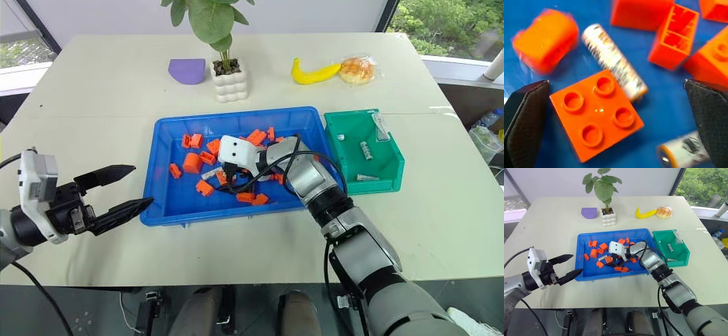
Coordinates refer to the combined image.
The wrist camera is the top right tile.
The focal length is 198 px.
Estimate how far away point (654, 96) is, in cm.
11.1
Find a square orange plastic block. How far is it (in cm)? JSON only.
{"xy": [596, 114], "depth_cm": 8.7}
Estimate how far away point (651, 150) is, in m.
0.096
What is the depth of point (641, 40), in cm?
12.7
